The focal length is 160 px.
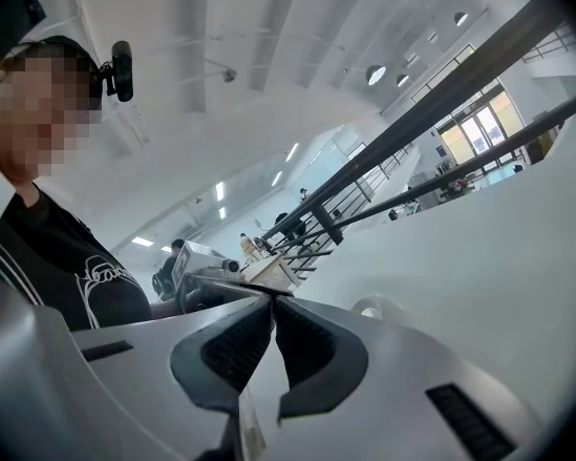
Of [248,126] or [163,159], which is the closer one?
[163,159]

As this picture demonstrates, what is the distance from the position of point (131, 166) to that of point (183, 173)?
979 millimetres

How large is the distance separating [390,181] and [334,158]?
2.413 m

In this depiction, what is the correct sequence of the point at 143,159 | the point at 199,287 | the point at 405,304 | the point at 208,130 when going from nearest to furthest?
the point at 199,287 → the point at 405,304 → the point at 143,159 → the point at 208,130

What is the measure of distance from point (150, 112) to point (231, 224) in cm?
451.2

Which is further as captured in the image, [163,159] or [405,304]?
[163,159]

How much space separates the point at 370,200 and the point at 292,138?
2541 millimetres

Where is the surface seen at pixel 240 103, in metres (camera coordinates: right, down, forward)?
(-1.002, -2.812, 2.825)

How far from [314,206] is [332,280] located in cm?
64.6

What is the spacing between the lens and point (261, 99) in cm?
303.4

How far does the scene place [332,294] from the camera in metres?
0.432

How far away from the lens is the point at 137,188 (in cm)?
196.6

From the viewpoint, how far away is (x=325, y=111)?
12.630 feet

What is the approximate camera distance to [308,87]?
3614 mm

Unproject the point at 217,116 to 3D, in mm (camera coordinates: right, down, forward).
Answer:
(-1399, -2333, 2599)

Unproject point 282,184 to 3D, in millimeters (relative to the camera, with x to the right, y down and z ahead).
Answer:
(-204, -1902, 6363)

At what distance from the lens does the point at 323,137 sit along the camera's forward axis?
5550mm

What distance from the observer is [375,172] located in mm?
4952

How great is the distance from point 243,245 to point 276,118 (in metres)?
3.527

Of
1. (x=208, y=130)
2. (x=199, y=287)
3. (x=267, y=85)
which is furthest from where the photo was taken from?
(x=267, y=85)

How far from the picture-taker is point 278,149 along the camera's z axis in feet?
10.511

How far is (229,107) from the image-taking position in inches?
106.49

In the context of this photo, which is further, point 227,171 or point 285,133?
point 285,133
